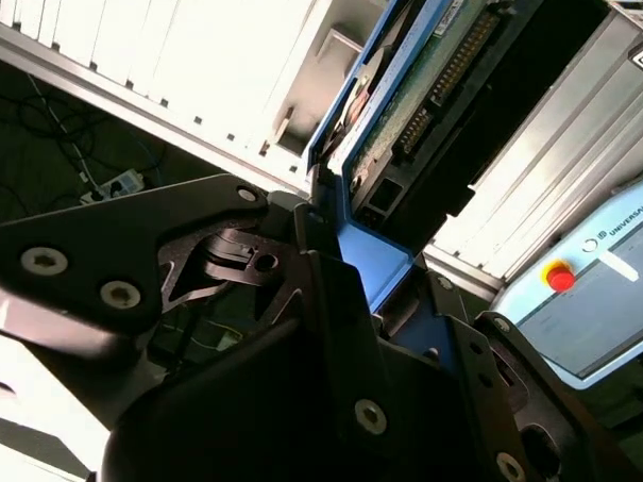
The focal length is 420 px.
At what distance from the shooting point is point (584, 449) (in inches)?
3.53

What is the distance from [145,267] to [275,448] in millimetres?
38

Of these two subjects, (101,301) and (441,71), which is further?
(441,71)

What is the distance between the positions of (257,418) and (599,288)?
59.1cm

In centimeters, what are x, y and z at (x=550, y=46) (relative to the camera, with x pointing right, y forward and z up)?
(5.7, 10.3, 4.8)

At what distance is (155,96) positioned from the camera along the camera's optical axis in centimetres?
45.3

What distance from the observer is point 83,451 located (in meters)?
0.067

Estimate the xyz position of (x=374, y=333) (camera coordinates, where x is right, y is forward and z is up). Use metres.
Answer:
(0.011, 0.084, -0.018)

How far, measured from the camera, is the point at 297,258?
0.101 m

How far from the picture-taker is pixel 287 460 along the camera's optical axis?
61 millimetres

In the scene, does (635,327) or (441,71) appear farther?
(635,327)

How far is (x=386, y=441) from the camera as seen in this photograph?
65 millimetres

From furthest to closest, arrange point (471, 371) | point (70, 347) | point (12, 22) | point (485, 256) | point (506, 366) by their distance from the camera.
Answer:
point (485, 256), point (12, 22), point (506, 366), point (471, 371), point (70, 347)

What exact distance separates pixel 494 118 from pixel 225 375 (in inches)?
3.70

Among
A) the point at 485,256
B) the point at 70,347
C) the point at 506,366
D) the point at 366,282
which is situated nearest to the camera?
the point at 70,347

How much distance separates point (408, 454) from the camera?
7.0 centimetres

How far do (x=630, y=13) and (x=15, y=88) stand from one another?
1505 millimetres

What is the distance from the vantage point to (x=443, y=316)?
10.8 centimetres

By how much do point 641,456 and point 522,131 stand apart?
2.370 m

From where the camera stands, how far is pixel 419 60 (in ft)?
0.452

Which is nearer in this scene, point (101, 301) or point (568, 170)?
point (101, 301)

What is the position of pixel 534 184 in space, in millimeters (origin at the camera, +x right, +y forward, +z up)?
(251, 494, 67)

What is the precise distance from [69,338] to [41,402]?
14mm
